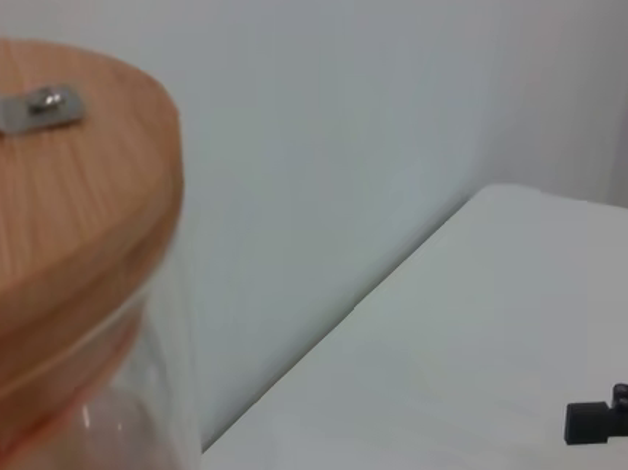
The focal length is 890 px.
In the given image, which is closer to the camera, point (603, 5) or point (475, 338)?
point (475, 338)

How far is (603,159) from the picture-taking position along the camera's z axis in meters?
1.12

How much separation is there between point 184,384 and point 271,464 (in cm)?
6.9

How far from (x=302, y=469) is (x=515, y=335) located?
196 millimetres

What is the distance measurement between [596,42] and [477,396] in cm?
54.7

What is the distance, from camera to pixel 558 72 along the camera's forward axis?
892 millimetres

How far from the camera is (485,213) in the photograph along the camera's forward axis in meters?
0.78

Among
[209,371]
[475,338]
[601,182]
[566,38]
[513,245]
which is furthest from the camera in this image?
[601,182]

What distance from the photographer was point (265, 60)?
0.48 metres

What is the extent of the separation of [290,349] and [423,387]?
88mm

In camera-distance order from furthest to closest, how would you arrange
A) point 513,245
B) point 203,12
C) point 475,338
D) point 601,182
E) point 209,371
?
point 601,182 > point 513,245 > point 475,338 > point 209,371 > point 203,12

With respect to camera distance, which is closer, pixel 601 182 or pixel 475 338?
pixel 475 338

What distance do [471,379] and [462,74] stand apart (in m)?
0.26

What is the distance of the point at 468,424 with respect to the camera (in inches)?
20.94

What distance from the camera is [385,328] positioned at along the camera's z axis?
0.63 metres

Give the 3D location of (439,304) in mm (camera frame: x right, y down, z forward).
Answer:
(91, 51, 652)

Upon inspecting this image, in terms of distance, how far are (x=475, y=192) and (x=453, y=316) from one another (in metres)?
0.19

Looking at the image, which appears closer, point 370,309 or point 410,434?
point 410,434

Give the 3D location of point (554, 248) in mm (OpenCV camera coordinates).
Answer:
(190, 11, 725)

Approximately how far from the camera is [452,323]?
2.060ft

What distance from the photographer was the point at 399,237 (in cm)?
68.2

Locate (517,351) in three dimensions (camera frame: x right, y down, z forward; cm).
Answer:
(13.4, 7.8, 59.8)

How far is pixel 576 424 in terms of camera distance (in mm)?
338
